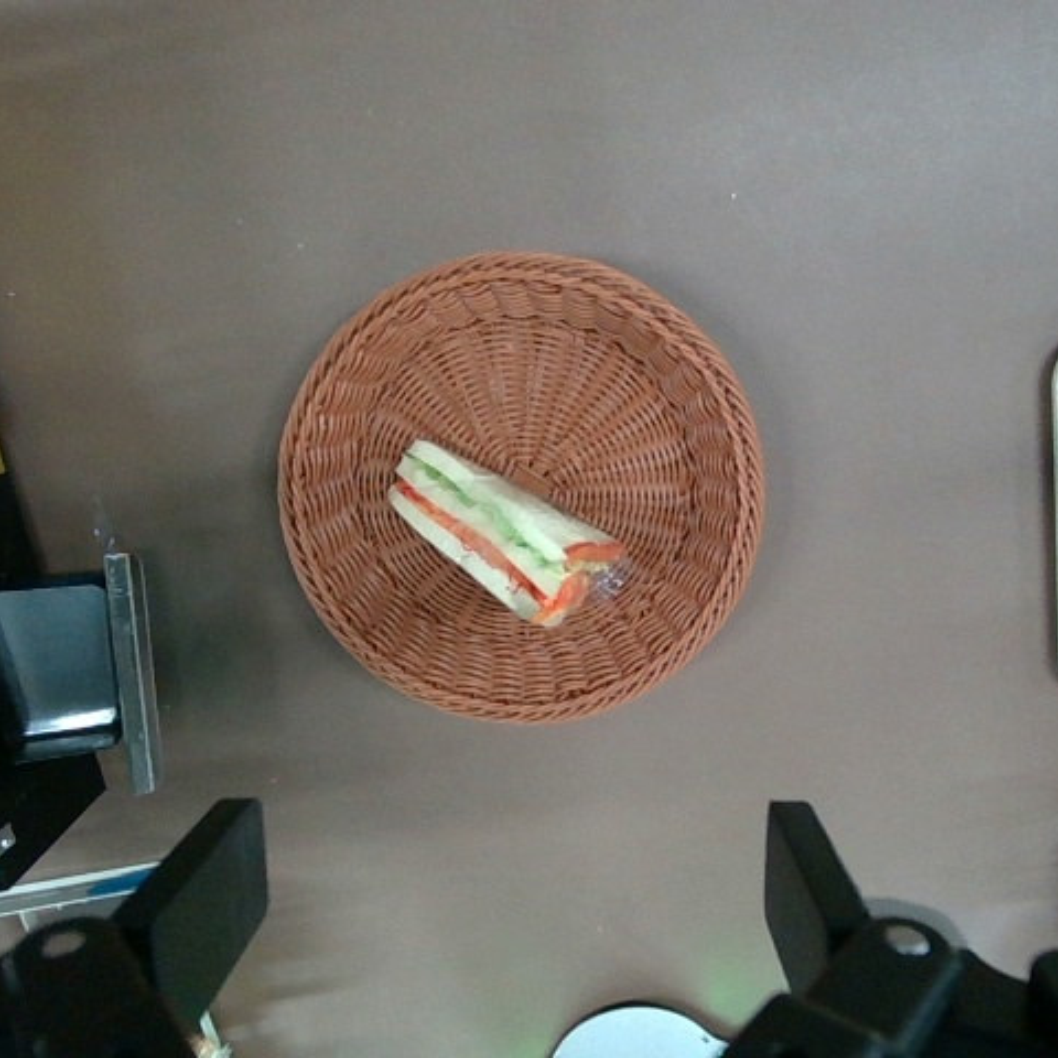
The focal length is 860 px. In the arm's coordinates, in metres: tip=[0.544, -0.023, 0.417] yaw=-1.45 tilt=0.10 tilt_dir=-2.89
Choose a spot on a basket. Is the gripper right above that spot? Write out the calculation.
Basket: at (649, 395)
Where the gripper would land: (554, 459)
Error right in the image: about 0.060 m
Error up in the image: about 0.039 m
Image right, in the arm's axes = (cos(yaw), sin(yaw)) = (cos(-1.45), sin(-1.45)) = (0.121, -0.993)
Image up, in the arm's axes = (-sin(yaw), cos(yaw)) = (0.993, 0.121)
Move = error right * image right + error up * image up = 0.060 * (0.121, -0.993) + 0.039 * (0.993, 0.121) = (0.046, -0.055) m
New position = tip + move = (0.544, -0.023) + (0.046, -0.055) = (0.590, -0.078) m
Length of the move = sqrt(0.046^2 + (-0.055)^2) = 0.072 m
Lined up (within 0.02 m)? 0.072 >= 0.02, so no
